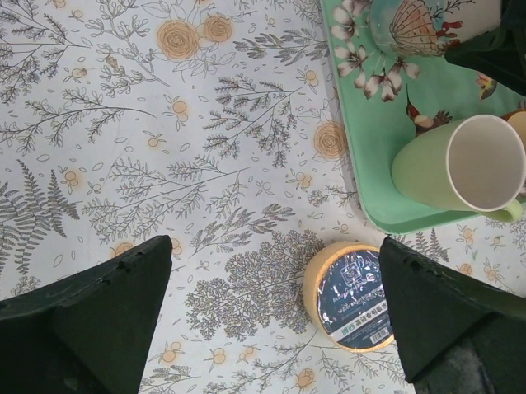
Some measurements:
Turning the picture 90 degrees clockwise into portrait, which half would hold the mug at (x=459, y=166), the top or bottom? Bottom
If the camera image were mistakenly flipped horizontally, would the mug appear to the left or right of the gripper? Left
